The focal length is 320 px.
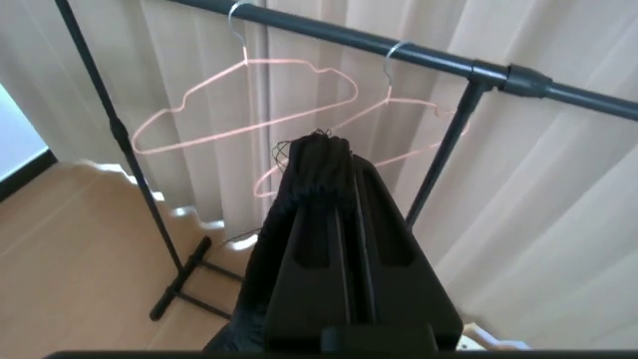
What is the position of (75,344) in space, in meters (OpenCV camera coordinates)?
(-0.898, 0.610, 1.186)

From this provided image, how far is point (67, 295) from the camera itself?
130.9cm

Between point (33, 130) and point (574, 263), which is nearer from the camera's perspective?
point (574, 263)

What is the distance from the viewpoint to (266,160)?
1.009 meters

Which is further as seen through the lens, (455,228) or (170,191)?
(170,191)

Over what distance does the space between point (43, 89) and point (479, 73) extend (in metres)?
1.692

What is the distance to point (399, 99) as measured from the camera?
0.733 meters

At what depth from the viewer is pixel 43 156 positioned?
167.6 cm

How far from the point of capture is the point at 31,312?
1.253 metres

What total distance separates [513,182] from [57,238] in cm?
183.9

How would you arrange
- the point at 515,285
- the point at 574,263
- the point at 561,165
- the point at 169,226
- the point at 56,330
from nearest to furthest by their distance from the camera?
the point at 561,165 < the point at 574,263 < the point at 515,285 < the point at 56,330 < the point at 169,226

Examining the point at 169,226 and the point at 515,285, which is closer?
the point at 515,285

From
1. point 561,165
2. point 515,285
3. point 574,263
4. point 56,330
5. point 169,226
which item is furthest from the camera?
point 169,226

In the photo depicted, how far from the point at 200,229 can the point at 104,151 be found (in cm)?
60.7

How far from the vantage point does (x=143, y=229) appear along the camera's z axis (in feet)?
5.105

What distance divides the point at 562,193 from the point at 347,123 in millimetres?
526

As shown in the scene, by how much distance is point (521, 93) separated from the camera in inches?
15.05

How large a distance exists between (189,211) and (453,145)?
56.21 inches

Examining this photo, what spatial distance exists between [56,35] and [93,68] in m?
0.620

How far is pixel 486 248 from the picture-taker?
3.152 feet

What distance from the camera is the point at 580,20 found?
51.3 cm

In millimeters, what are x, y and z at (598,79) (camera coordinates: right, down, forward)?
(485, -174, 551)

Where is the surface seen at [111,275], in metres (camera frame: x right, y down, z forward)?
(-0.891, 0.413, 1.387)
